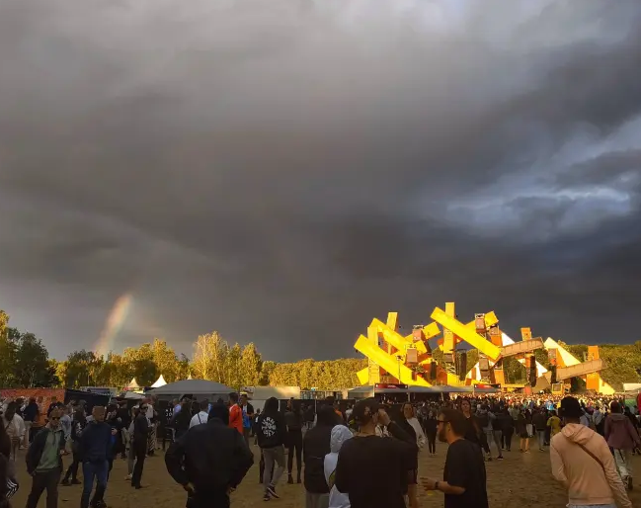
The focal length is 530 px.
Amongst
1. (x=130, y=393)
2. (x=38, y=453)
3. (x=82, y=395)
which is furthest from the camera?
(x=130, y=393)

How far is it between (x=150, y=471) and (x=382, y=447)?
523 inches

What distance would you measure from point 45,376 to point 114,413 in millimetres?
58563

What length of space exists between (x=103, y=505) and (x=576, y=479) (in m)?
8.26

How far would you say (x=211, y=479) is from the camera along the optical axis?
184 inches

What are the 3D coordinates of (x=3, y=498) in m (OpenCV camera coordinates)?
(-1.86, 1.43, 3.09)

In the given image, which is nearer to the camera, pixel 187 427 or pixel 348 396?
pixel 187 427

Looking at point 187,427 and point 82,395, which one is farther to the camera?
point 82,395

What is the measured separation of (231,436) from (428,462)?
1441cm

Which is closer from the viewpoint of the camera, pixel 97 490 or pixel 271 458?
pixel 97 490

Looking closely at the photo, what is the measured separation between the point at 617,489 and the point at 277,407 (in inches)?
261

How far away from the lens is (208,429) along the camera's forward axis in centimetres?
489

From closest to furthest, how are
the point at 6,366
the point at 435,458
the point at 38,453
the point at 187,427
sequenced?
the point at 38,453 < the point at 187,427 < the point at 435,458 < the point at 6,366

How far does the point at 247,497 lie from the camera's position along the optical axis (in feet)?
35.7

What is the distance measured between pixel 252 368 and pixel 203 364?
713cm

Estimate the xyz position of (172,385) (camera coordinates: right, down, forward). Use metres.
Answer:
(-6.30, 5.62, 22.46)

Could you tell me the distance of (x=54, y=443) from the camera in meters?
7.33

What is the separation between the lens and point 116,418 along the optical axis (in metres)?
12.8

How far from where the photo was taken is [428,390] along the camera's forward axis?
116 ft

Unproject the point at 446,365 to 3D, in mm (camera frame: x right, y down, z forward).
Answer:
(13232, 11661, 55342)

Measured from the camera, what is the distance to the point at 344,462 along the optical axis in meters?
3.79

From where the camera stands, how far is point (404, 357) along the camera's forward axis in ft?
178

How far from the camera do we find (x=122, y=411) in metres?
15.3
